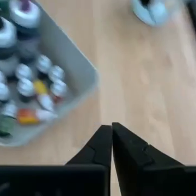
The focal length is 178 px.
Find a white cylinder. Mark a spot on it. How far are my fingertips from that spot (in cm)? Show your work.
Where the fingertips would meet: pixel (111, 128), depth: about 10.9 cm
White cylinder: pixel (153, 11), depth: about 41.1 cm
Ahead = object depth - fingertip depth = 41.1 - 10.9 = 30.2 cm
Right of the fingertips: about 12.7 cm
Down from the fingertips: about -22.3 cm
Distance = sqrt(ahead^2 + right^2 + down^2) = sqrt(30.2^2 + 12.7^2 + (-22.3)^2) = 39.6 cm
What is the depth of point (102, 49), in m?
0.345
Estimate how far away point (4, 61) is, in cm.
22.8
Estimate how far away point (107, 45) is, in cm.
35.4
